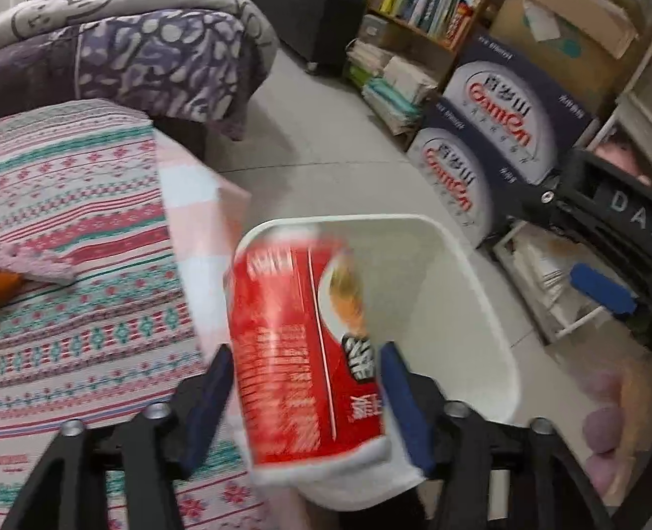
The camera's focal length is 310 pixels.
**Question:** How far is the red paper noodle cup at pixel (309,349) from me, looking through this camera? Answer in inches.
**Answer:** ~3.8 in

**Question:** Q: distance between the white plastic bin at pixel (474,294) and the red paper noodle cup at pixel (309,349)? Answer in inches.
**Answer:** ~9.4 in

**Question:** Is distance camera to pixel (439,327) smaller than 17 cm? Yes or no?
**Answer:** No

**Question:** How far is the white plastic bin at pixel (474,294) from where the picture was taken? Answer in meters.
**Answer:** ~0.280 m

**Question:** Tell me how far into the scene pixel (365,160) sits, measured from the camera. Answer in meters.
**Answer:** ~0.817 m

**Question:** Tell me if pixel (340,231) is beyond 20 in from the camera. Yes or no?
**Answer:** No

